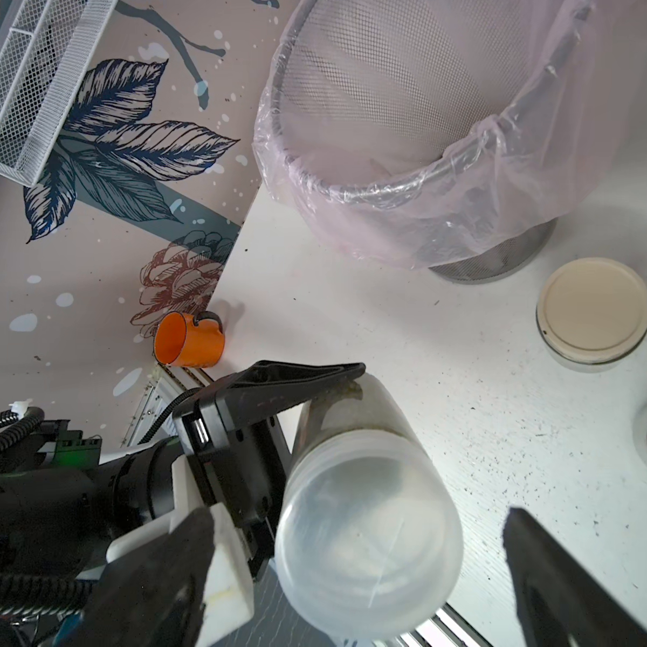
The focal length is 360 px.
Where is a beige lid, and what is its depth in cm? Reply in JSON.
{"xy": [596, 304], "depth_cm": 29.7}
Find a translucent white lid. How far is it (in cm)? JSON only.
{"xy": [369, 546], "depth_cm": 12.4}
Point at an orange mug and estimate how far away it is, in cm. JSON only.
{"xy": [189, 338], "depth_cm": 60.1}
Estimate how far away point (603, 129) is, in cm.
24.9
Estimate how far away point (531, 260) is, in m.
0.431
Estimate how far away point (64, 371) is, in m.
0.637
